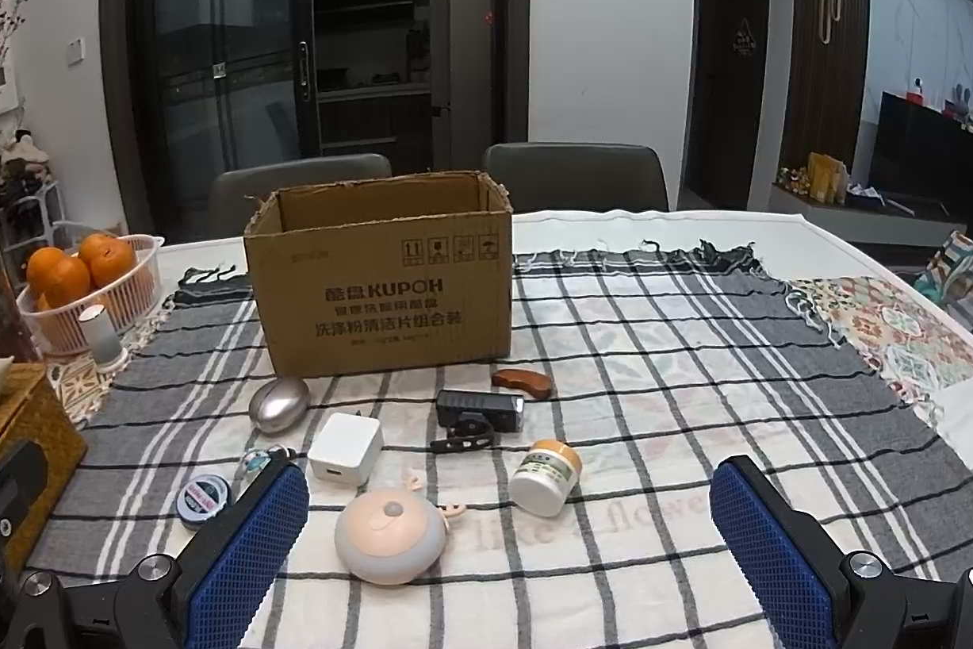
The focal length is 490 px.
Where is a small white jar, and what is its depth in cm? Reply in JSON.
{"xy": [541, 485], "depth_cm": 29.9}
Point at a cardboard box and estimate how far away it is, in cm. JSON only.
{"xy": [373, 274], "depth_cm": 39.6}
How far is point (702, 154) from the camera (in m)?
3.430
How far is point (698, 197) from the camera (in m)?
3.540
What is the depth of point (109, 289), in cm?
46.7
